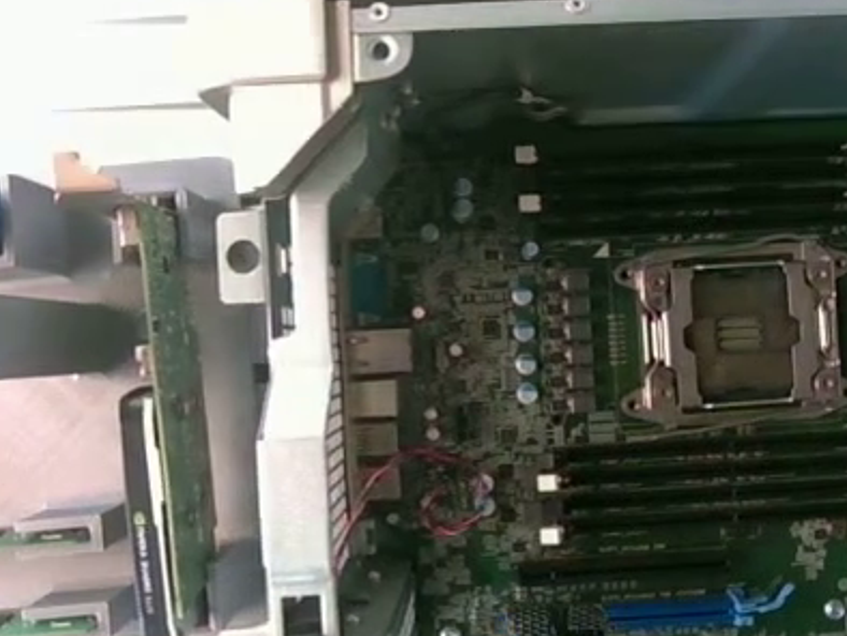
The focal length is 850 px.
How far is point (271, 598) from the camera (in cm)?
20.9
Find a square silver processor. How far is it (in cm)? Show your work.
Location: (738, 321)
Endpoints: (644, 337), (837, 327)
Size in the image = √((837 − 644)² + (337 − 327)²) = 193 px
Physical size ≈ 8.3 cm
Distance = focal length × physical size / size in the image = 850 × 8.3 / 193 = 36.6 cm
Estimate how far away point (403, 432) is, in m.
0.355
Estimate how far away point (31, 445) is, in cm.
36.5
